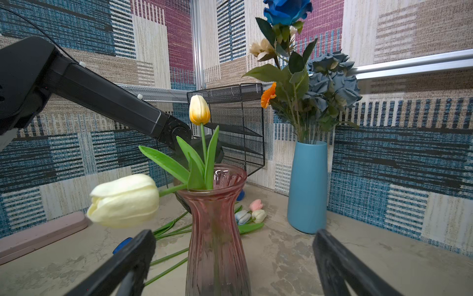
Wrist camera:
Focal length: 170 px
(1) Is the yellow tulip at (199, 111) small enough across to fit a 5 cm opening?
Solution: yep
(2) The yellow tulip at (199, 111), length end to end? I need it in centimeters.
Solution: Maybe 4.7 cm.
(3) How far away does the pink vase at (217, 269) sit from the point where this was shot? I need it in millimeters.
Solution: Estimated at 212 mm.
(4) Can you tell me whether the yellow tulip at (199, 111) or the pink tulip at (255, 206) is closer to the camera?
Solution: It's the yellow tulip.
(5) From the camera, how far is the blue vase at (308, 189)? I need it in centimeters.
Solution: Roughly 40.5 cm.
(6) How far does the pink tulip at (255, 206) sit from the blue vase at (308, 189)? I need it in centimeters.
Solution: My estimate is 16.7 cm.
